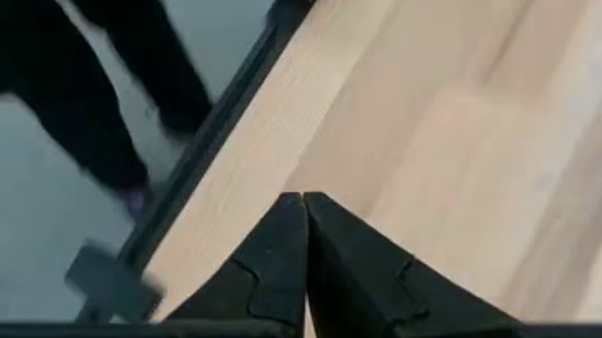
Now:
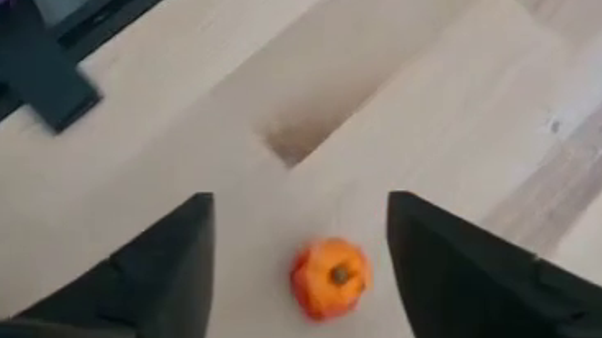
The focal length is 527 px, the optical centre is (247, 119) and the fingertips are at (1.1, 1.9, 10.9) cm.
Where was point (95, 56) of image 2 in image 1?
[152, 263]
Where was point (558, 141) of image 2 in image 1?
[546, 201]
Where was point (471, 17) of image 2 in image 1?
[431, 116]
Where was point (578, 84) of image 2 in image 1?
[548, 138]
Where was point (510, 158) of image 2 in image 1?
[507, 231]
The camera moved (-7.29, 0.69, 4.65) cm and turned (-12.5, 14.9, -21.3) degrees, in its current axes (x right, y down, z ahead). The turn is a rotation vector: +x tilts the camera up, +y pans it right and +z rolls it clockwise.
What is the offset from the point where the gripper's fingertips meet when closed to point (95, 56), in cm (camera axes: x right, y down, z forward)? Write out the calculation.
Same point in image 1: (152, 263)
Lens distortion: small
Without the rotation = (152, 263) rotated by (12.5, -14.9, 21.3) degrees = (-21, 81)
Disparity in x = -21 - 95 = -116 px
Pixels from centre = -21 - 247 = -268 px
Depth = (focal length · move right - pixels from centre · move ahead) / disparity = (527 · (-7.29) - (-268) · 4.65) / (-116) = (-3841.83 - (-1246.2)) / (-116) = -2595.63 / (-116) = 22.4 cm
Right of the camera = (x - centre x) · depth / focal length = (95 - 247) · 22.4 / 527 = -6.5 cm
Down from the camera = (y - centre y) · depth / focal length = (56 - 119) · 22.4 / 527 = -2.7 cm
Offset = (right, down, depth) - fingertips = (-6.5, -2.7, 22.4) - (1.1, 1.9, 10.9) = (-7.6, -4.6, 11.5) cm
Between the fingers? no
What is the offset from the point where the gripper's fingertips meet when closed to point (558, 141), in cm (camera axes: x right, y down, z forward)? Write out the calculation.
Same point in image 1: (546, 201)
Lens distortion: small
Without the rotation = (546, 201) rotated by (12.5, -14.9, 21.3) degrees = (359, 152)
Disparity in x = 359 - 558 = -199 px
Pixels from centre = 359 - 247 = 112 px
Depth = (focal length · move right - pixels from centre · move ahead) / disparity = (527 · (-7.29) - 112 · 4.65) / (-199) = (-3841.83 - 520.8) / (-199) = -4362.63 / (-199) = 21.9 cm
Right of the camera ≈ 13.1 cm
Down from the camera ≈ 0.9 cm
Offset = (right, down, depth) - fingertips = (13.1, 0.9, 21.9) - (1.1, 1.9, 10.9) = (12.0, -1.0, 11.0) cm
Between the fingers? no
